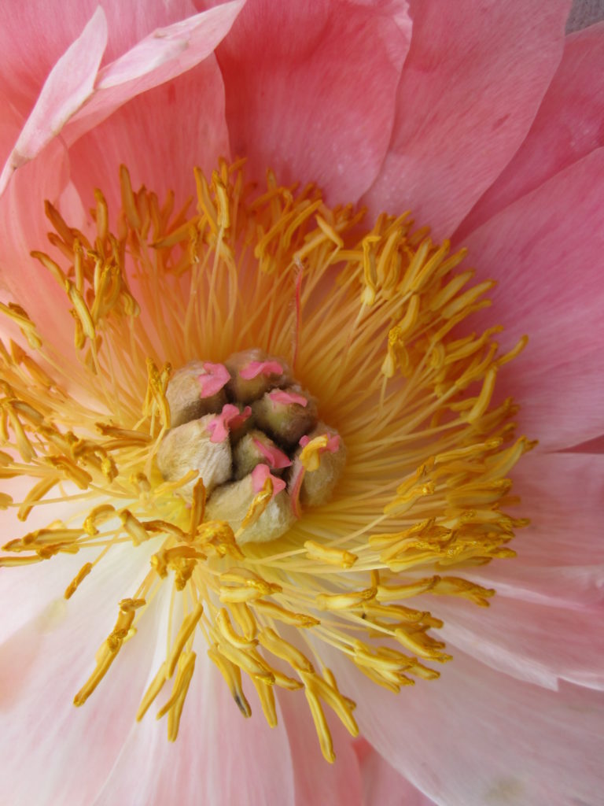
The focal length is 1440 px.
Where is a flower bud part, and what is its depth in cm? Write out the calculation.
Pixel: (241, 504)
Edge pixels: (210, 497), (292, 523)
Size in the image = sqrt((292 - 210)^2 + (523 - 497)^2) = 86 px
Physical size: about 1.0 cm
Depth = focal length * physical size / size in the image = 1440 * 1.0 / 86 = 16.7 cm
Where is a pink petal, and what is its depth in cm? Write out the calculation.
Pixel: (164, 142)
Edge pixels: (77, 187), (222, 98)
Size in the image = sqrt((222 - 77)^2 + (187 - 98)^2) = 170 px
Physical size: about 2.0 cm
Depth = focal length * physical size / size in the image = 1440 * 2.0 / 170 = 16.9 cm
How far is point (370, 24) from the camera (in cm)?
16.8
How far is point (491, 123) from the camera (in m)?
0.176
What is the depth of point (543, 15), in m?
0.172
